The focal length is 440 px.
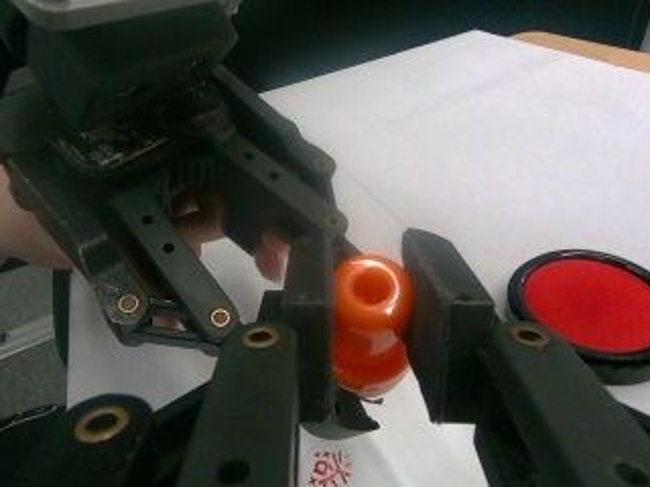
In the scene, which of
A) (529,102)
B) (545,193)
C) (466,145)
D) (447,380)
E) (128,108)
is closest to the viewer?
(447,380)

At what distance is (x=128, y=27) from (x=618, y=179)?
292 mm

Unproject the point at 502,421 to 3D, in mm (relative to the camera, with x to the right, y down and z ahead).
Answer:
(27, 27, 65)

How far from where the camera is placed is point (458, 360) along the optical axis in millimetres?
72

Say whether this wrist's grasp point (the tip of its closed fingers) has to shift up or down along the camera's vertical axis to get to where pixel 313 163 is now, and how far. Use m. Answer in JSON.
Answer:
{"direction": "up", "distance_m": 0.033}

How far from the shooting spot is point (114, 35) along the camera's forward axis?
0.095 meters

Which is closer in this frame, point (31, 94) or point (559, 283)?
point (31, 94)

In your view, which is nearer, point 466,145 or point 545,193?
point 545,193

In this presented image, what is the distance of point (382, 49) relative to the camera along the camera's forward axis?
1.967ft

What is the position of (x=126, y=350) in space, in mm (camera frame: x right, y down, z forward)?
(-101, 55, 226)

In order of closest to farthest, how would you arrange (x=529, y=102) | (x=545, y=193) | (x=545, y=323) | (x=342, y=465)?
(x=342, y=465) < (x=545, y=323) < (x=545, y=193) < (x=529, y=102)

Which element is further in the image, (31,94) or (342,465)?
(342,465)

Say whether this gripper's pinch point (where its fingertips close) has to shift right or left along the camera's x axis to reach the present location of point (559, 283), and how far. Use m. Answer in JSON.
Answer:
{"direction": "right", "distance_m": 0.099}

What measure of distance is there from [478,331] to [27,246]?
0.176m

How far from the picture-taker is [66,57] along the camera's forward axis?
0.311ft

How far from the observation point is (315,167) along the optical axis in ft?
0.477

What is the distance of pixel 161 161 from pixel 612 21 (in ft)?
4.533

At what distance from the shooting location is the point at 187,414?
0.199 feet

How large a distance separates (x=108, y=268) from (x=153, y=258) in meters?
0.011

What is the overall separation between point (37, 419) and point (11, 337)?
112.4cm

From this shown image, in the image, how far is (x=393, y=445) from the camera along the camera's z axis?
0.168 m

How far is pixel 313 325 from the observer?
0.071m

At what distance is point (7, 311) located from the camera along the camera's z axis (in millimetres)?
1287

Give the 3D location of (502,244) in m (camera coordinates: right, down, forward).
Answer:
(0.100, 0.001, 0.247)

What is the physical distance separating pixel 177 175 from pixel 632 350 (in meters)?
0.182

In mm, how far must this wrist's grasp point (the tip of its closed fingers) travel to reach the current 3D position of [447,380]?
44

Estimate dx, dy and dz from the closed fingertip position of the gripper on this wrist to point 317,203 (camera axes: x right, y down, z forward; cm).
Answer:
(-1.2, -1.9, 2.8)
